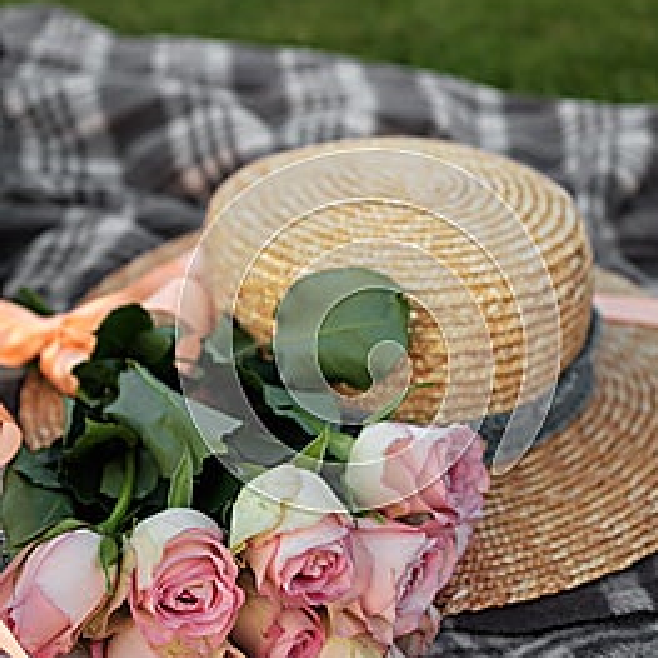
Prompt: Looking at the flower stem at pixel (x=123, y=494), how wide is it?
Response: 0.2 inches

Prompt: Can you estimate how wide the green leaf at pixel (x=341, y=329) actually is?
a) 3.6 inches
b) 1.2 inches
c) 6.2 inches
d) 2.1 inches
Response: d

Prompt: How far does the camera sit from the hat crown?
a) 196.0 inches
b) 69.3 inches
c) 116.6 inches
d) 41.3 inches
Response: d

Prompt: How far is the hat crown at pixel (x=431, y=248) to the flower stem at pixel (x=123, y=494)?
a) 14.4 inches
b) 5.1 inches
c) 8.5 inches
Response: c

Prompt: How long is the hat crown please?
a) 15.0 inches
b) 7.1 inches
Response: b

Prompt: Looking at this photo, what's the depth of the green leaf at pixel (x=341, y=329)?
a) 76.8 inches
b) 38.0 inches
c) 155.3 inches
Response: b

